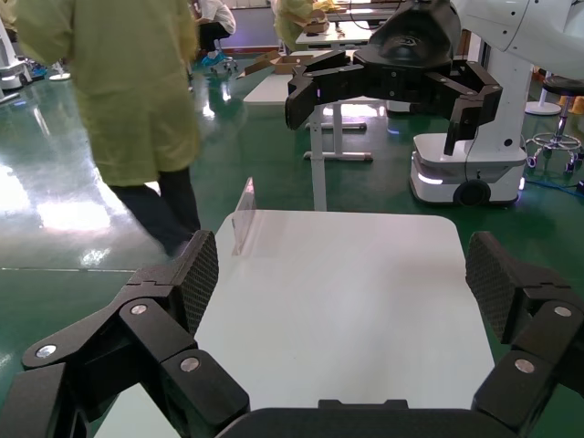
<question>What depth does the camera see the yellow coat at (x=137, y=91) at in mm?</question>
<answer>The camera's distance to the yellow coat at (x=137, y=91) comes out to 1154 mm.</answer>
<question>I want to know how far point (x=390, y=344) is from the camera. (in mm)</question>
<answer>Point (x=390, y=344) is at a depth of 661 mm.</answer>
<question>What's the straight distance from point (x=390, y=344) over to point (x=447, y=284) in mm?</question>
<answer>Measured in 3D, the distance from point (x=390, y=344) to point (x=447, y=284) is 206 mm.</answer>
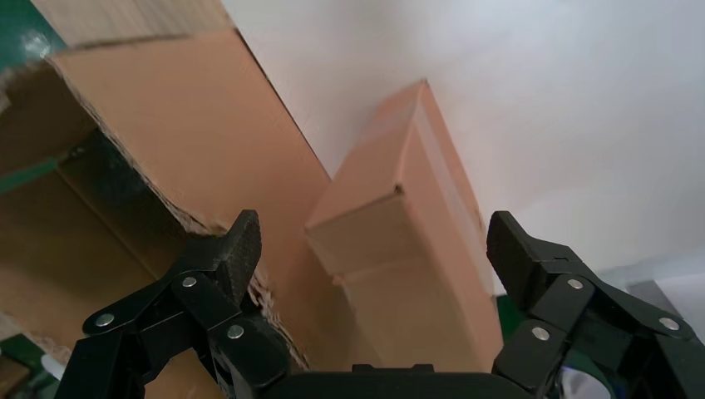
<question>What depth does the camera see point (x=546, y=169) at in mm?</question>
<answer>The camera's distance to point (x=546, y=169) comes out to 409 mm.</answer>
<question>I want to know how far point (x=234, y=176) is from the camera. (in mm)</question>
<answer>Point (x=234, y=176) is at a depth of 286 mm.</answer>
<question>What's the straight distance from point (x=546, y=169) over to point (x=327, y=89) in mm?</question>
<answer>Measured in 3D, the distance from point (x=546, y=169) to point (x=327, y=89) is 262 mm.</answer>
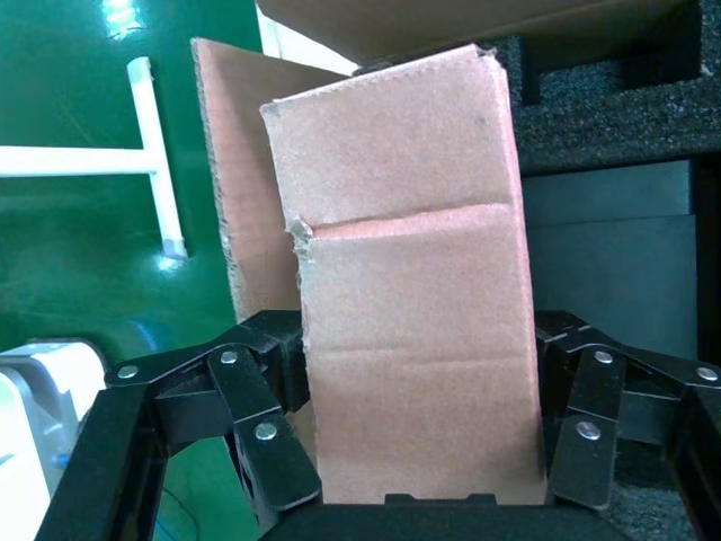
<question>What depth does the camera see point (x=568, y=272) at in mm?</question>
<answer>The camera's distance to point (x=568, y=272) comes out to 397 mm.</answer>
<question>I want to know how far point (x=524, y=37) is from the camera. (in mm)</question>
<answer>Point (x=524, y=37) is at a depth of 316 mm.</answer>
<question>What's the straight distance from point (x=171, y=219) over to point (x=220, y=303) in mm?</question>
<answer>Measured in 3D, the distance from point (x=171, y=219) to point (x=220, y=303) is 284 mm.</answer>
